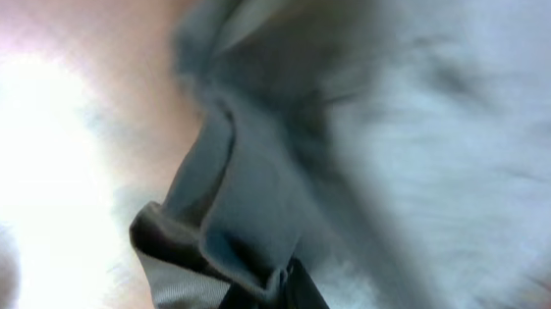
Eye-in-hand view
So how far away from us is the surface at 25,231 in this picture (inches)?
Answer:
6.5 in.
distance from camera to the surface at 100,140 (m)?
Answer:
0.169 m.
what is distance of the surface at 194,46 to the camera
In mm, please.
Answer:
174 mm.
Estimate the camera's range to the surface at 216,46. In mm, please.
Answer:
177 mm.
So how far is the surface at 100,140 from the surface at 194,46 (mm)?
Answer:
72 mm.
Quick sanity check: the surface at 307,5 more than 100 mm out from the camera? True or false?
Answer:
True.
